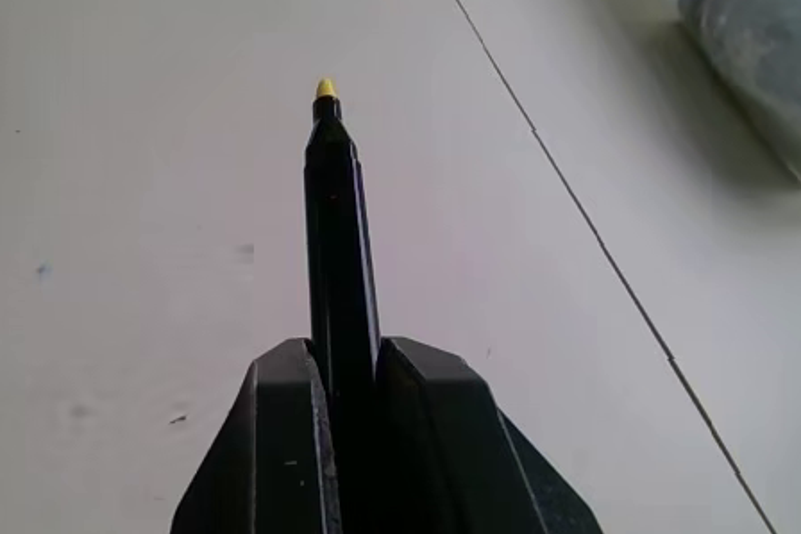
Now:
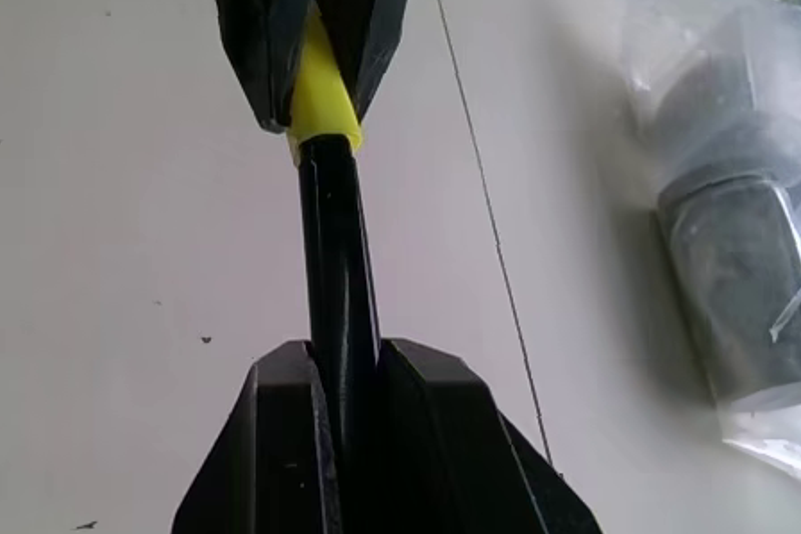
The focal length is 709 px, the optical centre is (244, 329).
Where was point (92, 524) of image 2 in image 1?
[190, 414]
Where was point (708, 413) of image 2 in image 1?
[795, 195]
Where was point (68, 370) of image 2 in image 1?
[138, 296]
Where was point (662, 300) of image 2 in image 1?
[711, 103]
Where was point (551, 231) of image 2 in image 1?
[571, 69]
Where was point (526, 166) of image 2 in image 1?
[528, 18]
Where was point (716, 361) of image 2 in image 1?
[785, 141]
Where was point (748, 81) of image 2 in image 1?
out of view
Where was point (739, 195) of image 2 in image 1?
out of view
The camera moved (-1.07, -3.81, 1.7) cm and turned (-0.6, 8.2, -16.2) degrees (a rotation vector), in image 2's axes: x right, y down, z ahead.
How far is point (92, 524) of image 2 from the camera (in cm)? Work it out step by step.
Same point in image 1: (190, 414)
Lens distortion: small
Corrected for the turn = (190, 414) rotated by (0.6, -8.2, 16.2) degrees = (66, 375)
Disparity in y = 375 - 524 = -149 px
Pixels from centre = 375 - 329 = 46 px
Depth = (focal length * move down - pixels from centre * move ahead) / disparity = (709 * (-3.81) - 46 * 1.7) / (-149) = (-2701.29 - 78.2) / (-149) = -2779.49 / (-149) = 18.7 cm
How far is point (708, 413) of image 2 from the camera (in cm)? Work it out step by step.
Same point in image 1: (795, 195)
Lens distortion: too large to triangulate
Depth by eye ~ 33.0 cm
